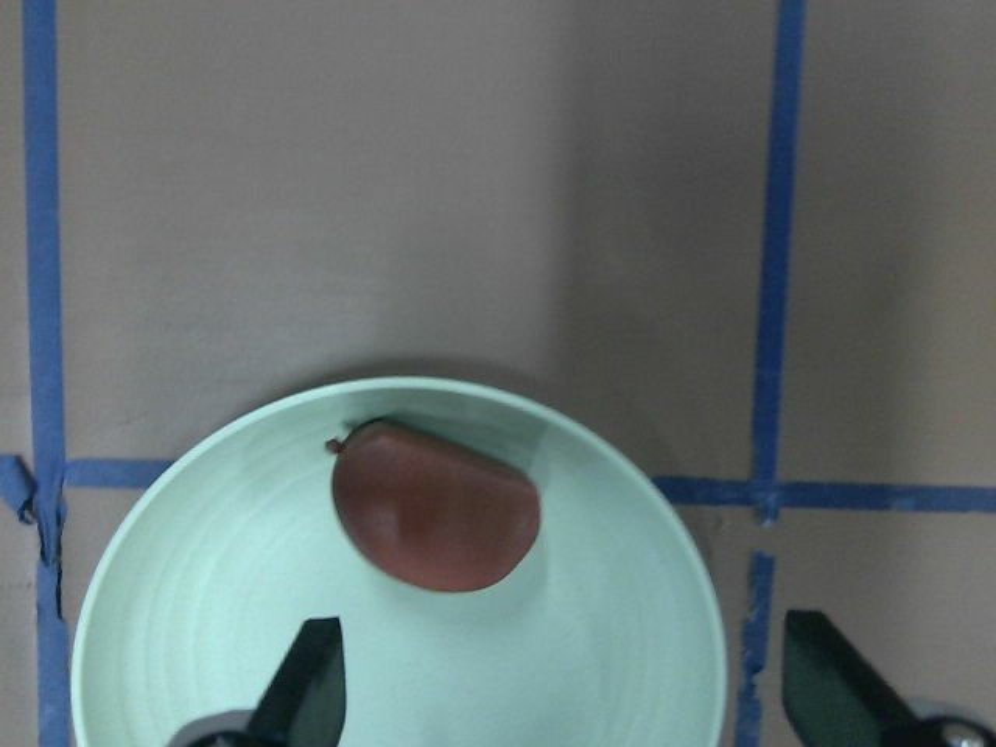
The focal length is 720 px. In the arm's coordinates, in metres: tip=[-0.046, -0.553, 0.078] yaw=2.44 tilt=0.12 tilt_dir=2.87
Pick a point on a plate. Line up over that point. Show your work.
Plate: at (593, 646)
Going straight down, the gripper lands at: (529, 567)
Error right in the image ≈ 0.026 m
Error up in the image ≈ -0.041 m
Image right, in the arm's axes = (cos(yaw), sin(yaw)) = (cos(2.44), sin(2.44)) = (-0.764, 0.645)
Image up, in the arm's axes = (-sin(yaw), cos(yaw)) = (-0.645, -0.764)
Move = error right × image right + error up × image up = 0.026 × (-0.764, 0.645) + (-0.041) × (-0.645, -0.764) = (0.007, 0.048) m
New position = tip + move = (-0.046, -0.553) + (0.007, 0.048) = (-0.039, -0.505) m
Distance to move = √(0.007² + 0.048²) = 0.049 m
Lined up before moving (within 0.02 m)? 0.049 ≥ 0.02, so no
